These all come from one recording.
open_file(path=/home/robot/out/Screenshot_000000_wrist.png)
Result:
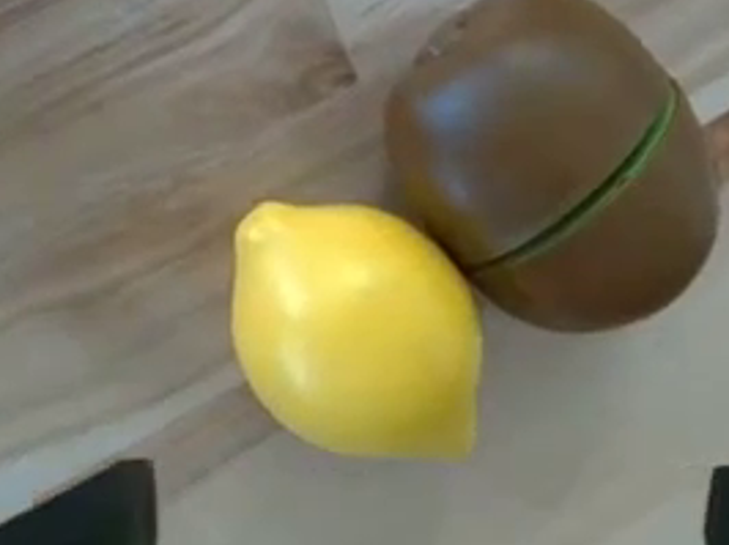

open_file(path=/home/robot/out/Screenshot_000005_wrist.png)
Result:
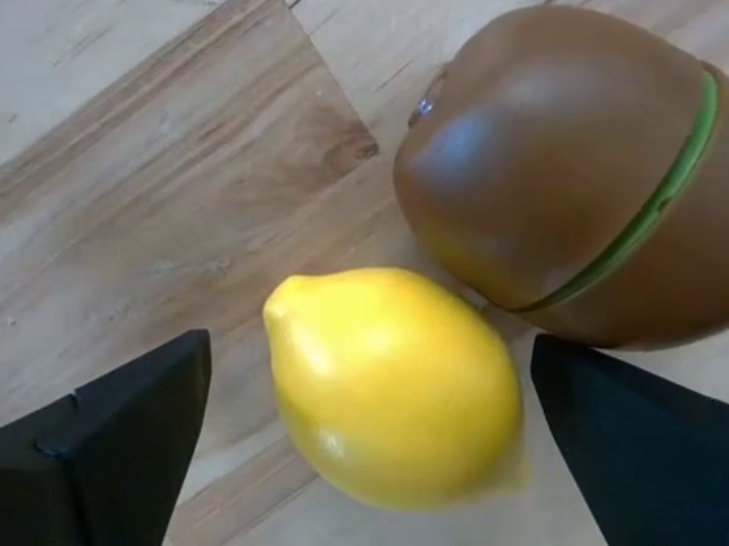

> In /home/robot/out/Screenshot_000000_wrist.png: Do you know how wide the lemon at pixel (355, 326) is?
Best guess: 4.3 cm.
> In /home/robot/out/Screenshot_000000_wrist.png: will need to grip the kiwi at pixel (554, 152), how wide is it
My estimate is 6.4 cm.
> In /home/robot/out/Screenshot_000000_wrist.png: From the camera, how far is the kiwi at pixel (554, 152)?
The depth is 14.5 cm.
